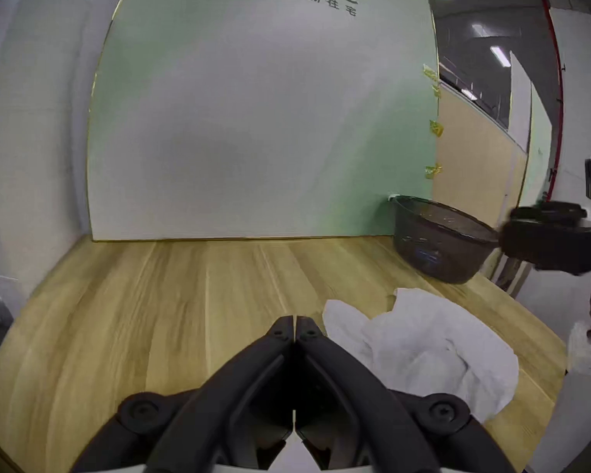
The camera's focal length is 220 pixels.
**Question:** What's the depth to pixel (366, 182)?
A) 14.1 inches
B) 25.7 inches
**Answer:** B

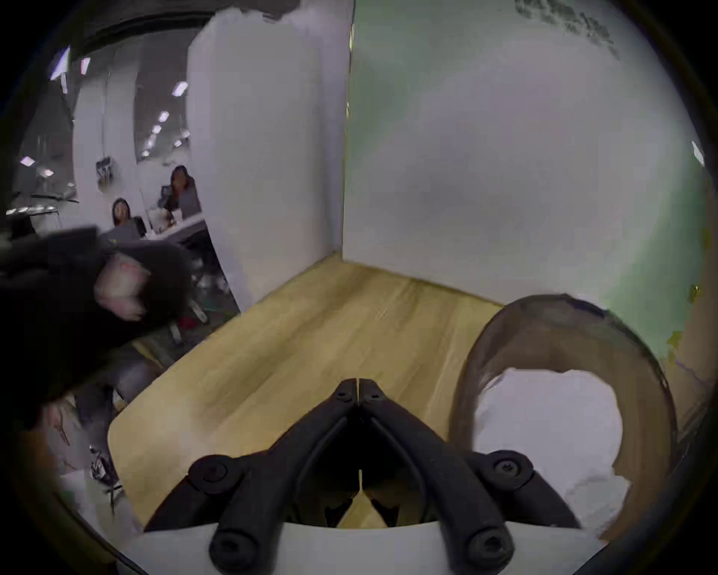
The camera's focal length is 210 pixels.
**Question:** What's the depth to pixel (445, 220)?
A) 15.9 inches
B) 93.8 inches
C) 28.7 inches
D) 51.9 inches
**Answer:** A

